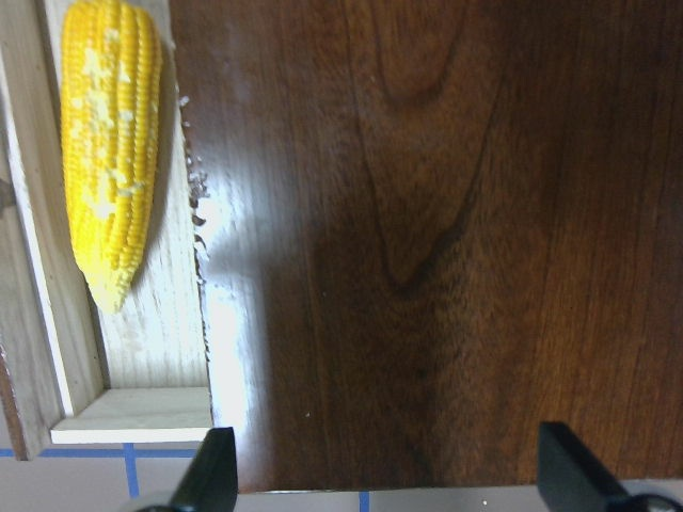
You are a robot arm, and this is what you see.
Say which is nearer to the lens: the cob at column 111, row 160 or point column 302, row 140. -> Point column 302, row 140.
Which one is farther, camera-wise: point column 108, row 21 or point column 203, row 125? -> Point column 108, row 21.
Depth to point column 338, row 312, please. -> 238 mm.
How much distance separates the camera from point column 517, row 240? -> 228 mm.
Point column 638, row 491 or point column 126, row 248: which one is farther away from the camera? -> Point column 126, row 248.
